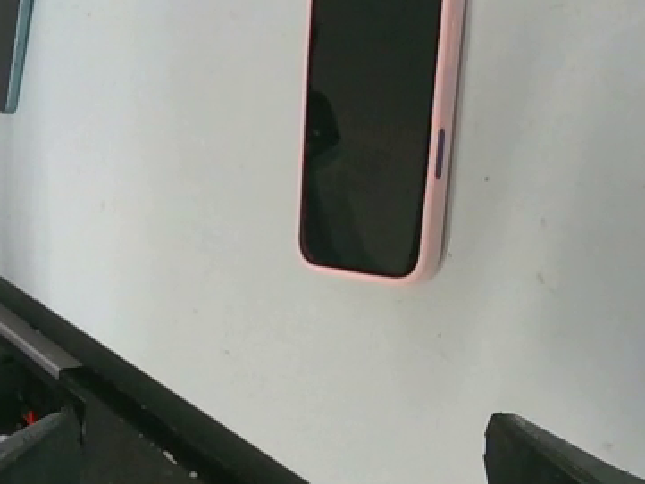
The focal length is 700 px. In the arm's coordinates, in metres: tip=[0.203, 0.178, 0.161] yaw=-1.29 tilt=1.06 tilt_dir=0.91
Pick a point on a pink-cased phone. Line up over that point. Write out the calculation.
Pink-cased phone: at (433, 258)
Where the gripper would land: (584, 360)
Offset right in the picture ≈ -0.060 m
Offset up in the picture ≈ 0.037 m
Picture right, in the arm's axes = (cos(yaw), sin(yaw)) = (cos(-1.29), sin(-1.29)) = (0.277, -0.961)
Picture up, in the arm's axes = (-sin(yaw), cos(yaw)) = (0.961, 0.277)
Move = offset right · picture right + offset up · picture up = -0.060 · (0.277, -0.961) + 0.037 · (0.961, 0.277) = (0.019, 0.068) m
Target = tip + move = (0.203, 0.178) + (0.019, 0.068) = (0.222, 0.246) m
Length of the move = √(0.019² + 0.068²) = 0.071 m
Lined up already (within 0.02 m)? 0.071 ≥ 0.02, so no
